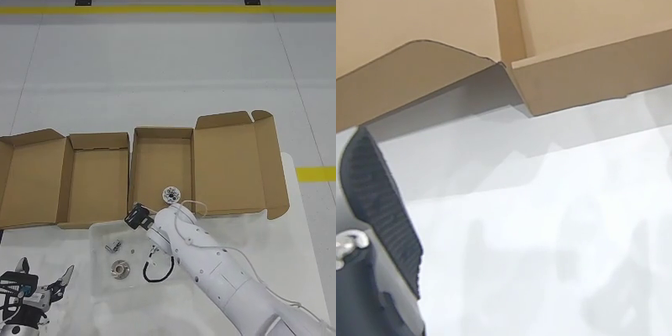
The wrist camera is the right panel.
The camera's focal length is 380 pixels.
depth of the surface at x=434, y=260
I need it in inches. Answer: The camera is 10.7 inches from the surface at x=434, y=260.
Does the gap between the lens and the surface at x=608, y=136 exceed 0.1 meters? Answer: Yep.
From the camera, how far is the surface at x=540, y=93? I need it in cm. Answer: 27.3 centimeters.
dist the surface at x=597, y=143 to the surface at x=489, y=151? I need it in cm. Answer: My estimate is 8.3 centimeters.
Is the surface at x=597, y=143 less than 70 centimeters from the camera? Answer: Yep.
